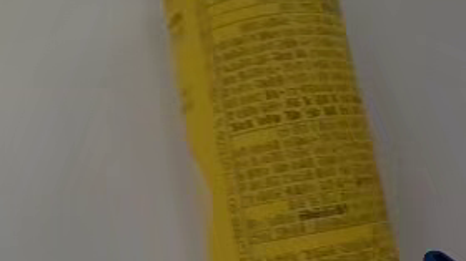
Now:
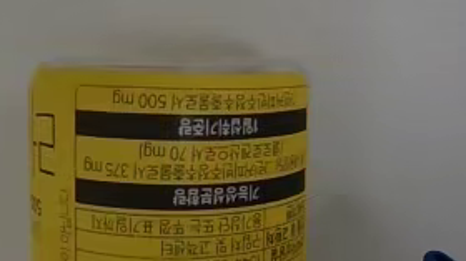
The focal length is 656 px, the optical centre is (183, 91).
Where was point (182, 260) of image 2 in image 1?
[270, 2]
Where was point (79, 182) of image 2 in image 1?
out of view
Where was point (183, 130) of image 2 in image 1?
out of view
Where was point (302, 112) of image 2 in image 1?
out of view
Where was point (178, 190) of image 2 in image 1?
out of view
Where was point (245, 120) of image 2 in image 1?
out of view
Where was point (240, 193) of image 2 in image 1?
out of view
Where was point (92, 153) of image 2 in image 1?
out of view
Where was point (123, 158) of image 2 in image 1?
out of view
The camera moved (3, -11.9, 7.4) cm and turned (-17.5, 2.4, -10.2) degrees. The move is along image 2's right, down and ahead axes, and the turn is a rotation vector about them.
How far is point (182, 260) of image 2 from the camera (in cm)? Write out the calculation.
In image 1: (270, 2)
Lens distortion: small
Without the rotation = (270, 2) rotated by (17.5, -2.4, 10.2) degrees = (283, -199)
Shift in y = -199 − 260 = -459 px
Pixels from centre = -199 − 91 = -290 px
Depth = (focal length × move down − pixels from centre × move ahead) ÷ shift = (656 × (-11.9) − (-290) × 7.4) ÷ (-459) = (-7806.4 − (-2146)) ÷ (-459) = -5660.4 ÷ (-459) = 12.3 cm
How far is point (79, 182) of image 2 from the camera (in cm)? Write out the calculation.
In image 1: out of view, so can't triangulate
Depth by eye ≈ 12.6 cm
